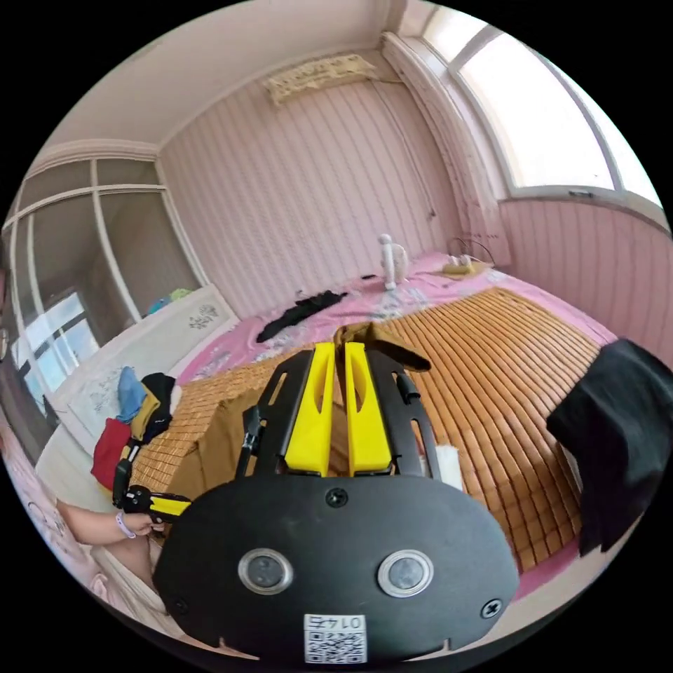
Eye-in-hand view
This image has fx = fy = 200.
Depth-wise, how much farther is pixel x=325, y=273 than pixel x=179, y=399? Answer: 0.93 m
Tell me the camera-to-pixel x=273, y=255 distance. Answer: 1.77 m
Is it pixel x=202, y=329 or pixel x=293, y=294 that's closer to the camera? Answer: Pixel x=202, y=329
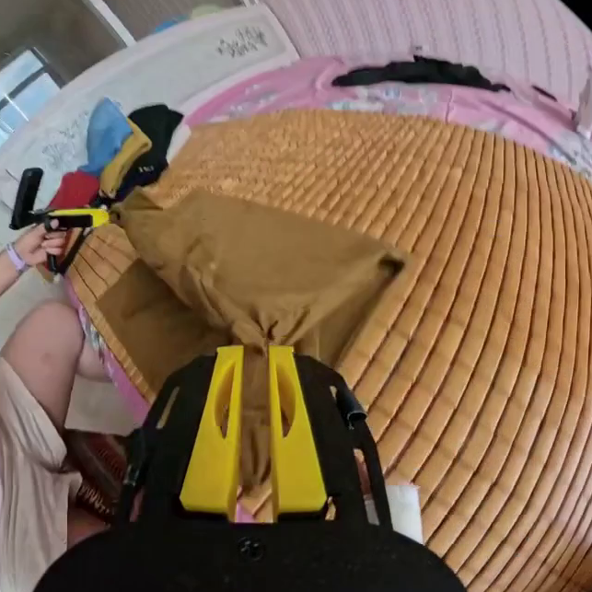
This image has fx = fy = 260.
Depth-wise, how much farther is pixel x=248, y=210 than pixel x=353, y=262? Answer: 0.14 m
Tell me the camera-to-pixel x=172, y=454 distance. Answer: 0.06 m
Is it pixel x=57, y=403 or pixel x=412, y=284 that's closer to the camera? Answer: Pixel x=412, y=284
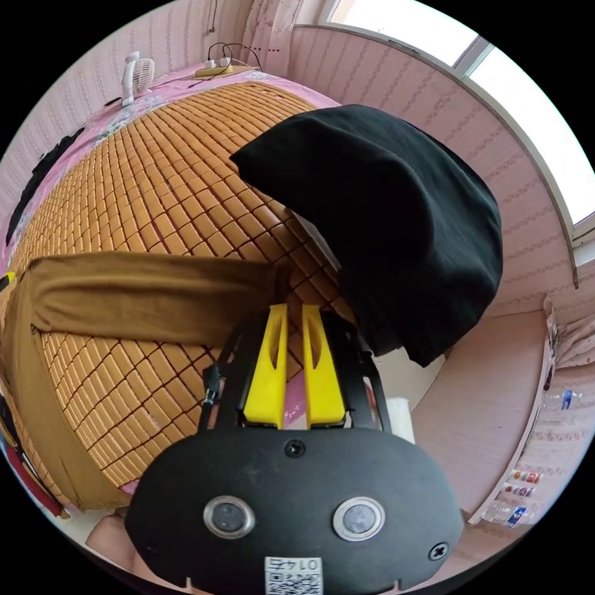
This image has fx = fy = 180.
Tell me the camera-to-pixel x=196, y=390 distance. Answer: 0.17 m
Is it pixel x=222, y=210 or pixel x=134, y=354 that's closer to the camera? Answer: Pixel x=134, y=354
